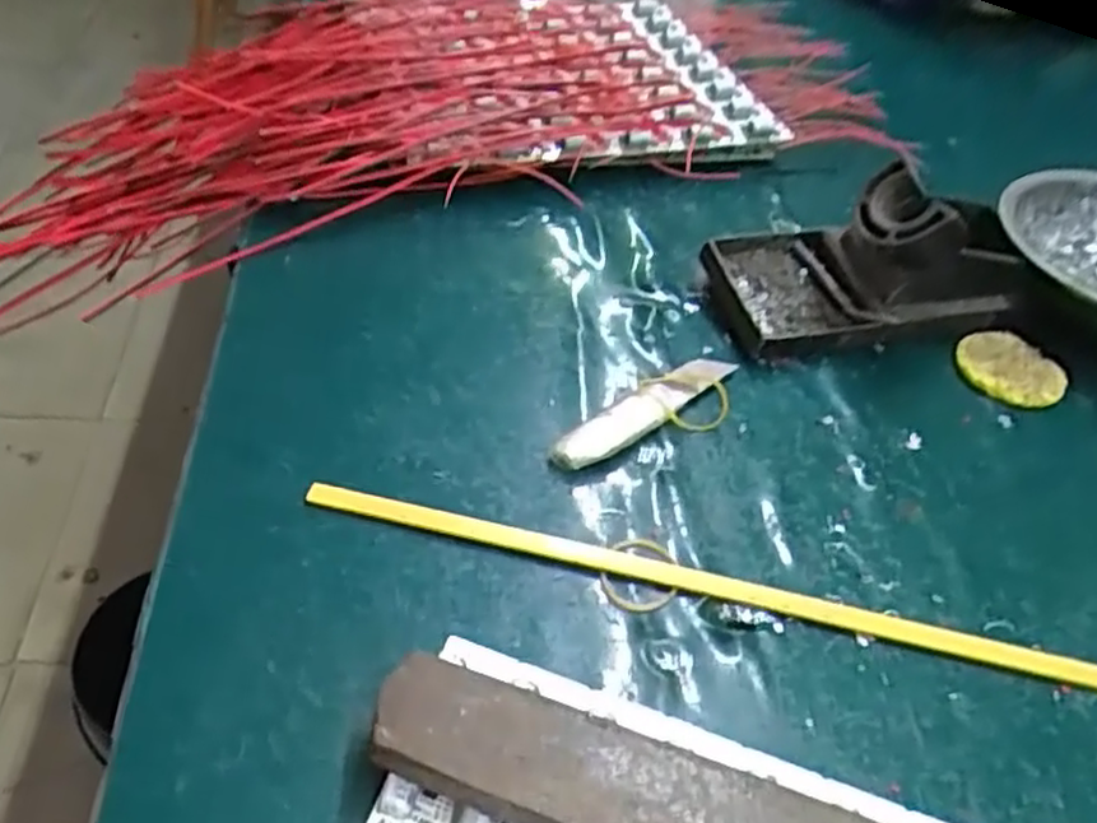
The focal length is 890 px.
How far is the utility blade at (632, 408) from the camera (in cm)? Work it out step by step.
Edge pixels: (559, 467), (723, 361)
Real size ≈ 8.5 cm
Size in pixels = √((723 - 559)² + (467 - 361)²) = 195 px
Depth = focal length × real size / size in pixels = 890 × 8.5 / 195 = 38.8 cm
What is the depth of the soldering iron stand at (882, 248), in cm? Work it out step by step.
Edge pixels: (709, 299), (1017, 254)
Real size ≈ 15.2 cm
Size in pixels = √((1017 - 709)² + (299 - 254)²) = 311 px
Depth = focal length × real size / size in pixels = 890 × 15.2 / 311 = 43.5 cm
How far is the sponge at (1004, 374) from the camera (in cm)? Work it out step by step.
Edge pixels: (960, 339), (1059, 402)
Real size ≈ 5.6 cm
Size in pixels = √((1059 - 960)² + (402 - 339)²) = 117 px
Depth = focal length × real size / size in pixels = 890 × 5.6 / 117 = 42.6 cm
